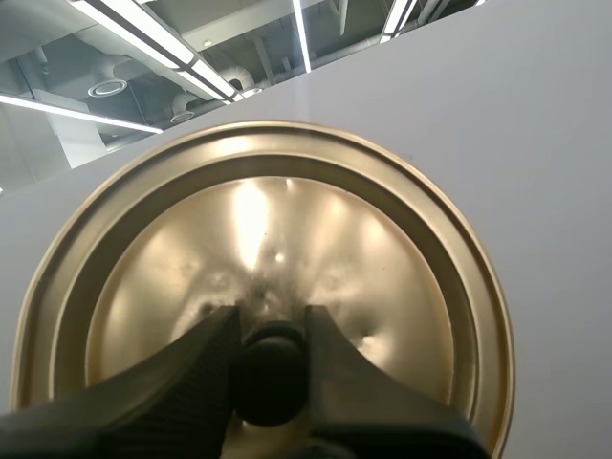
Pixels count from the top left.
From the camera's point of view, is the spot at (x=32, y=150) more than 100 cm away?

yes

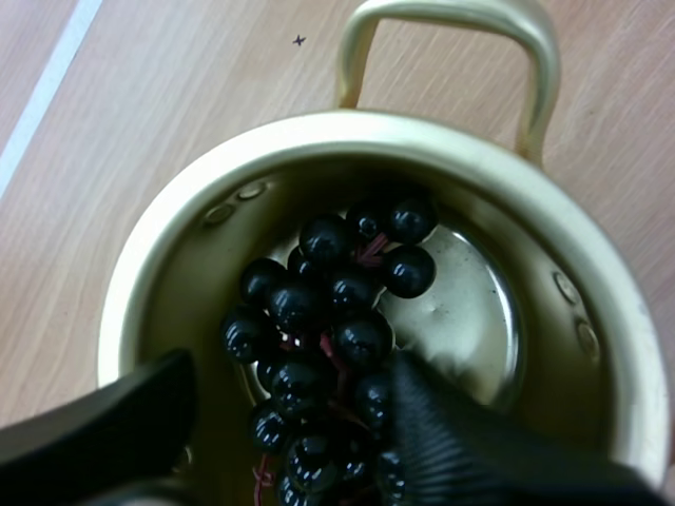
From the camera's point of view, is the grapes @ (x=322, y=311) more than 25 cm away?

no

